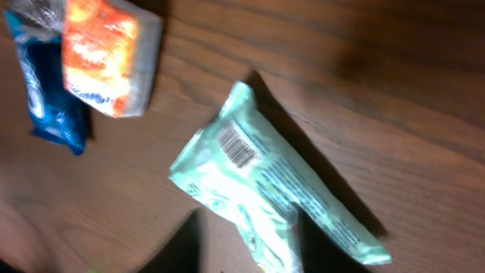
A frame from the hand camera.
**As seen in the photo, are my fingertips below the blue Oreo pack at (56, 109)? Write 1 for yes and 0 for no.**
1

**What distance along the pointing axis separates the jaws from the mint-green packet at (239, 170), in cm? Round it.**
5

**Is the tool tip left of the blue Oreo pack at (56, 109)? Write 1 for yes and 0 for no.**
0

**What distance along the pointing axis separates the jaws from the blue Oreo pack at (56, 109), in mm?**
107

